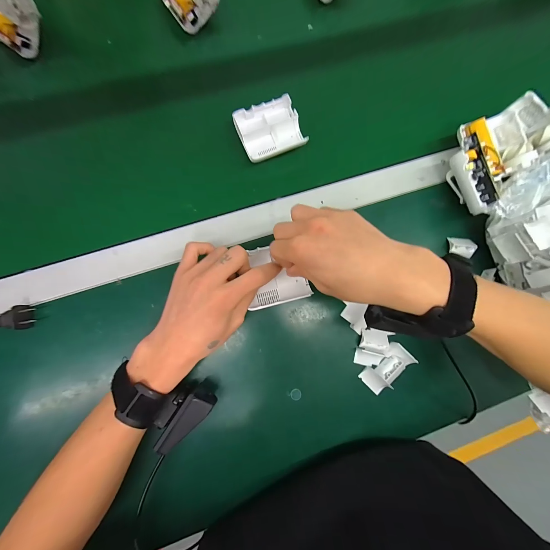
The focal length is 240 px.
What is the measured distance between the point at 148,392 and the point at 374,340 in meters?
0.254

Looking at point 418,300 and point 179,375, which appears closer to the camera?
point 418,300

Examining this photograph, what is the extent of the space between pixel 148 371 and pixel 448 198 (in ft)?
1.379

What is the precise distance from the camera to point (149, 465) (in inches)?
9.97

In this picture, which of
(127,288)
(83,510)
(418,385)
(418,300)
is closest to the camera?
(418,300)

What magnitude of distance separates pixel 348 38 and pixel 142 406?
0.870 metres

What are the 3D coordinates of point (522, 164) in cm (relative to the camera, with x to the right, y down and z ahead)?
(30.3, -13.6, 29.9)

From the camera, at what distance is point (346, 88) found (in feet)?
1.918

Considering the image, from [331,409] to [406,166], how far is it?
13.40 inches

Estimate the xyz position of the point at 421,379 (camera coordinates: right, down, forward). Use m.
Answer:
(0.185, 0.131, 0.307)

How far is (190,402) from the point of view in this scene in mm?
245

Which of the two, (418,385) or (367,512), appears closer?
(367,512)

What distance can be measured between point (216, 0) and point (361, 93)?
0.374 metres

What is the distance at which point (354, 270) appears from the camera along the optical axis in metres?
0.197

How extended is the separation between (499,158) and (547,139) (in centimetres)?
6.6

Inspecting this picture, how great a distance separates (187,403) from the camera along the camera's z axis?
24.4 centimetres

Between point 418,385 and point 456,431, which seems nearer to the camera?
point 418,385

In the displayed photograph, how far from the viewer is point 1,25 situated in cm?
30.7

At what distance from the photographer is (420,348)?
0.310m

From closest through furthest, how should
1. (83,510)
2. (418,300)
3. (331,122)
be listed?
(418,300) → (83,510) → (331,122)

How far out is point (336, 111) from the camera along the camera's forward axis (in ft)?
2.009

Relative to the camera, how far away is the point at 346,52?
58.6 cm

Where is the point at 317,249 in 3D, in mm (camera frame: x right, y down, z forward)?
(36, -22, 208)
